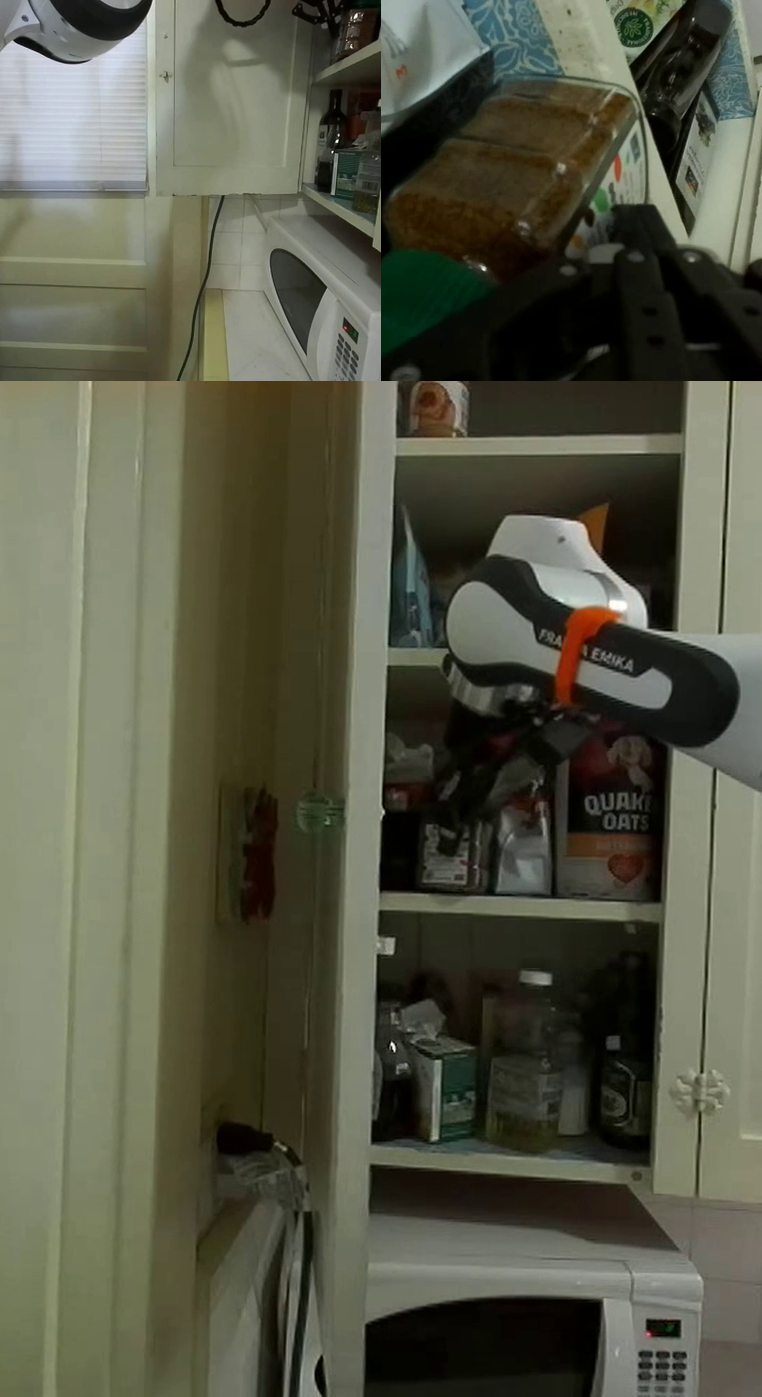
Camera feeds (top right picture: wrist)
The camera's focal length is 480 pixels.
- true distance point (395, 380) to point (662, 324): 5 centimeters.
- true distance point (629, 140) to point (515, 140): 4 centimeters.
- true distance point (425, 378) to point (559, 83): 13 centimeters.
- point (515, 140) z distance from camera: 16 centimeters.
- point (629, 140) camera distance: 18 centimeters.
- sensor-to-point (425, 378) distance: 8 centimeters.
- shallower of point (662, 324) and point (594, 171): Point (662, 324).
